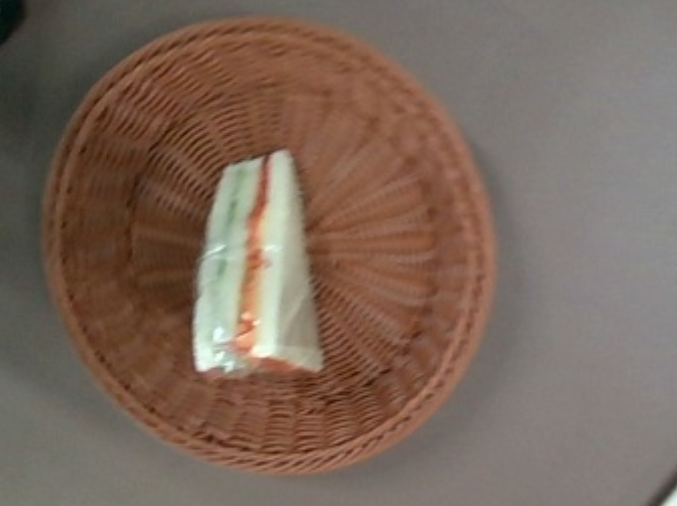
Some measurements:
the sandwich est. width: 2.7 inches
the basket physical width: 11.5 inches
